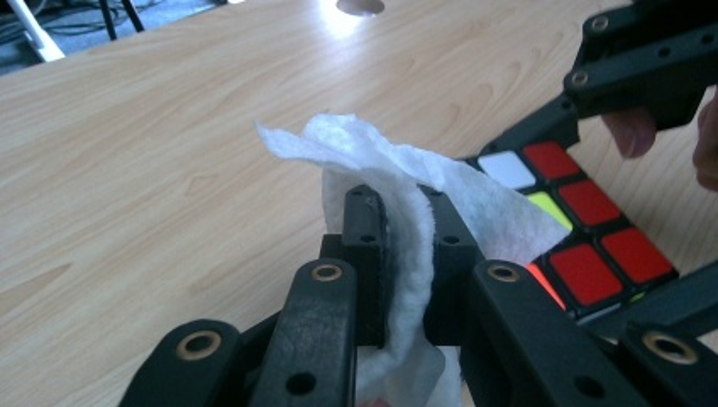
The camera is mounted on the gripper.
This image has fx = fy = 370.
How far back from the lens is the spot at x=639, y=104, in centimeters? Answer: 12.6 centimeters
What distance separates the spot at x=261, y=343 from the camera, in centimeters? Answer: 6.8 centimeters
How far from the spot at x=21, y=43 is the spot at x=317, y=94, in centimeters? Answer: 171.6 centimeters
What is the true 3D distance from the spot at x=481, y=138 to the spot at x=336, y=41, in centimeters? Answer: 16.0 centimeters
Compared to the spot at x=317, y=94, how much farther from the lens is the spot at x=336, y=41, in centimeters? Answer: 4.9 centimeters
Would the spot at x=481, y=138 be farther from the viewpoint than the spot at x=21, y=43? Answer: no
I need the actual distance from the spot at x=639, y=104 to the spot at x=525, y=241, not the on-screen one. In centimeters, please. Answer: 7.9 centimeters
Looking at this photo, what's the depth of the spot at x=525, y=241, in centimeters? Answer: 9.1 centimeters
